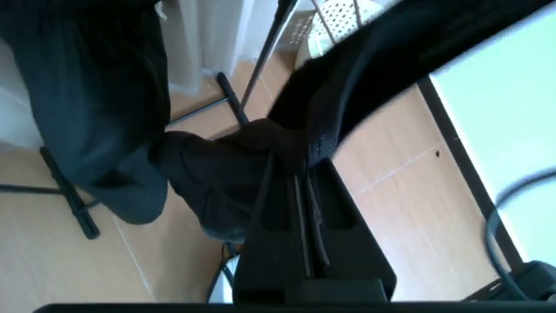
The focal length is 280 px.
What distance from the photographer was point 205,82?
1321 mm

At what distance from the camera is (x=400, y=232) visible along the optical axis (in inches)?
56.22

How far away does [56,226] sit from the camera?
43.10 inches

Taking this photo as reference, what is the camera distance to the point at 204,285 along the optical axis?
1178 mm

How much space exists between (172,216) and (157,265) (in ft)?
0.659

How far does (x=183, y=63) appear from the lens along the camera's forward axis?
0.992 metres

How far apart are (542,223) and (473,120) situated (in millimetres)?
568

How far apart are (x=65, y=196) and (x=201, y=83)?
724 millimetres

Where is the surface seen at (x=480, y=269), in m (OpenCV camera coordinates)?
(1.102, 0.600, 1.501)

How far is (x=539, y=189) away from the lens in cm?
128.2

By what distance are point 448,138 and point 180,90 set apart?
143.9cm

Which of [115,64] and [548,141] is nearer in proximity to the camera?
[115,64]

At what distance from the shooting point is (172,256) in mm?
1169

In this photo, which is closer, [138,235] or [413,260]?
[138,235]

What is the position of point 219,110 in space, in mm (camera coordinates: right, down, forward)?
(-260, -215, 1312)

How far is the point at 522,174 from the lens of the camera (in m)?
1.308

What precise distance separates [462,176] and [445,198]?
184mm

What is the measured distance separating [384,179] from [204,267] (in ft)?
3.178

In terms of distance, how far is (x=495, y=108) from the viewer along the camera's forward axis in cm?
129.2

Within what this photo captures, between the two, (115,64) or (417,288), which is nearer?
(115,64)

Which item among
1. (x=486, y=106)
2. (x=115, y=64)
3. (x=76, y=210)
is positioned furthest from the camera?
(x=486, y=106)

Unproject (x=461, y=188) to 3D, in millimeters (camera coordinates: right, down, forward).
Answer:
(1040, 173, 1567)

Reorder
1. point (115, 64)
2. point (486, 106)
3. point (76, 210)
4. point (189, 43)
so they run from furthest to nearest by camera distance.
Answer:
point (486, 106)
point (76, 210)
point (189, 43)
point (115, 64)
